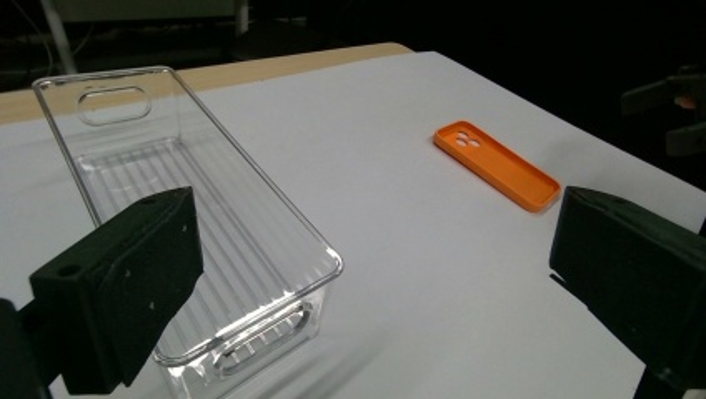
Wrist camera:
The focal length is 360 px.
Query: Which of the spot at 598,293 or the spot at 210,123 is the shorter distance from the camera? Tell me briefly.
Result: The spot at 598,293, it seems.
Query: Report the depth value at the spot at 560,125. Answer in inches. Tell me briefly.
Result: 22.8 in.
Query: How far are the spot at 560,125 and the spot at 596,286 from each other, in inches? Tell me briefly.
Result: Around 23.2 in, point to point.
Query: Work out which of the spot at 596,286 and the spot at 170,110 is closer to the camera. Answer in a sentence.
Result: It looks like the spot at 596,286 is nearer.
